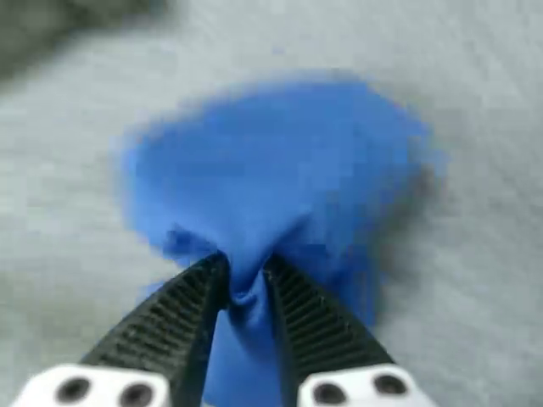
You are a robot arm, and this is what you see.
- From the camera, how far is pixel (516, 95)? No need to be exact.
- 19cm
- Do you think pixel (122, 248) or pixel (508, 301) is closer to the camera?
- Pixel (508, 301)
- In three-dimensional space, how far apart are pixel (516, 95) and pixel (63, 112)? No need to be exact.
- 26cm
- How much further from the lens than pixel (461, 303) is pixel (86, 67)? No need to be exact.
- 5cm
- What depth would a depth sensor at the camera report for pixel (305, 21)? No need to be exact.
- 21cm
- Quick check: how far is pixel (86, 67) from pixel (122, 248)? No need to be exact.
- 12cm
